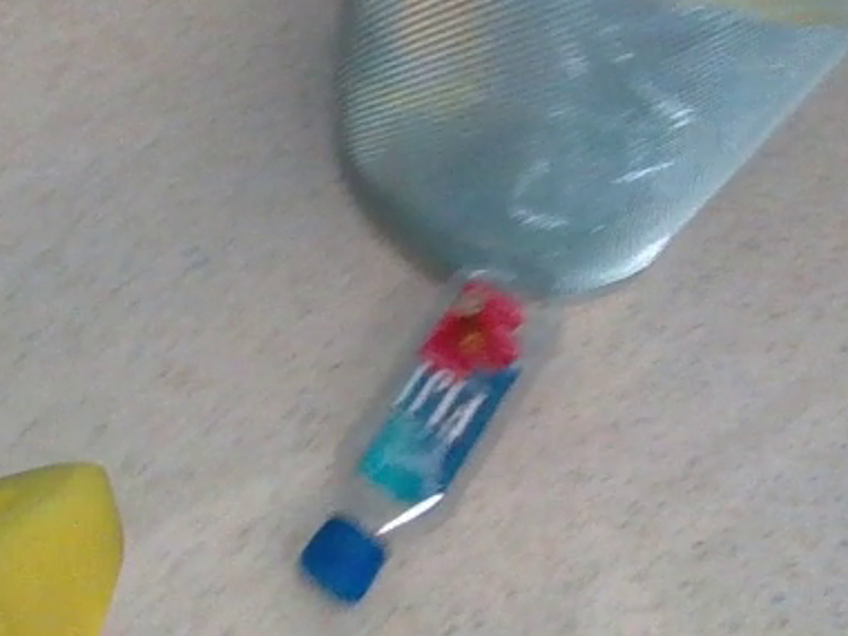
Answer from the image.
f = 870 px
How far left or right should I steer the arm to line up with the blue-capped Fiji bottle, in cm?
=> 1.7 centimeters to the left
